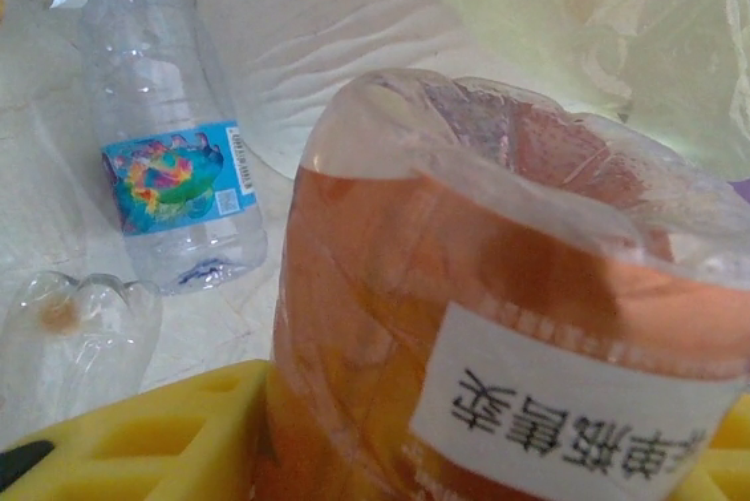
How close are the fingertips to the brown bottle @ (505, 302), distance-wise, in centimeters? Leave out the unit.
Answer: 5.3
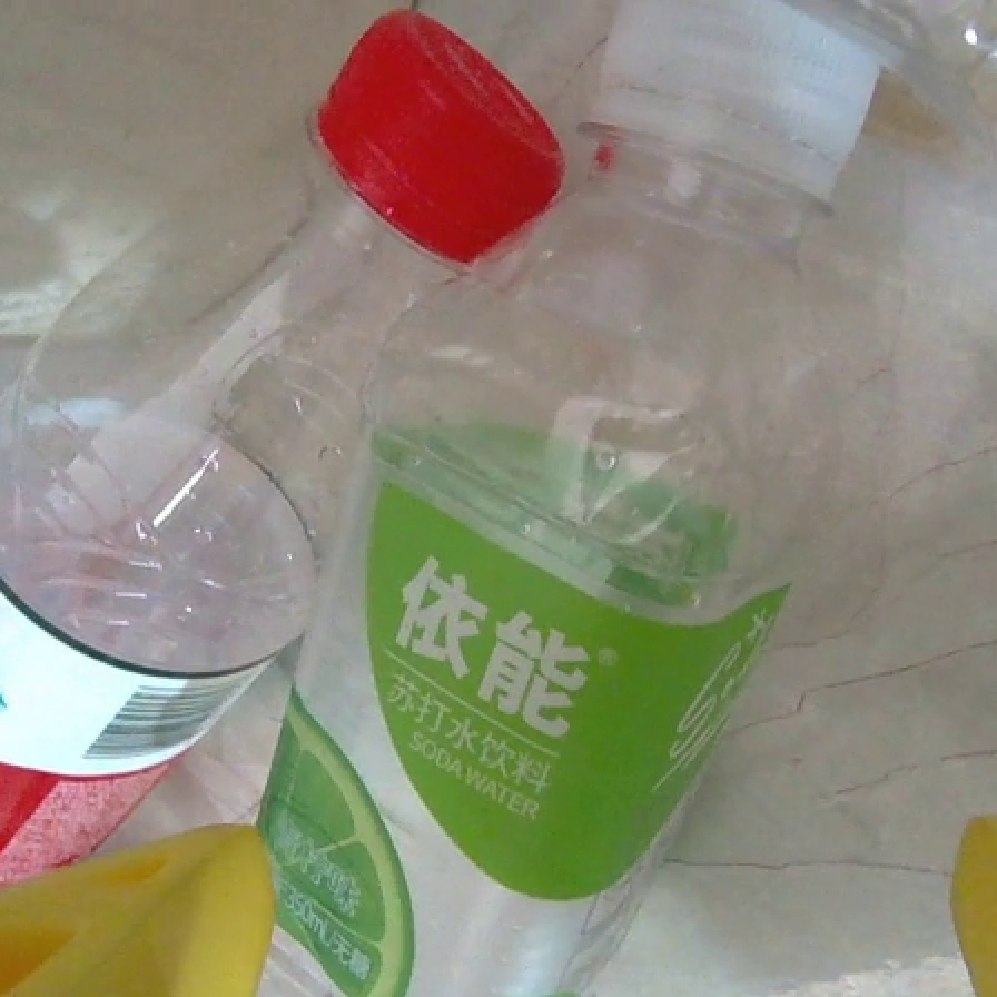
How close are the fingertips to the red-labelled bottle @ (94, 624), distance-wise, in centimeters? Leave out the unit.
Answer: 9.3
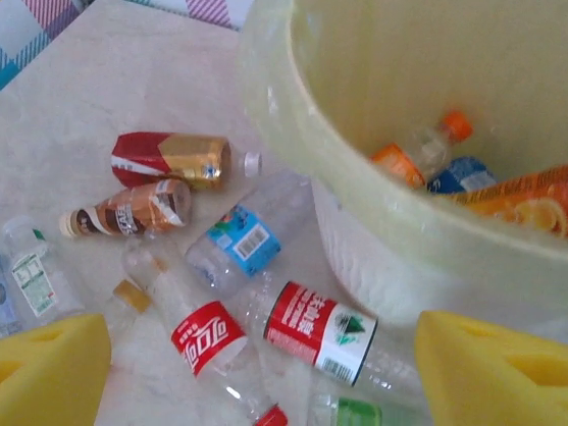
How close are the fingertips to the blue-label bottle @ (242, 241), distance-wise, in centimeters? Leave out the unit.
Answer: 31.4
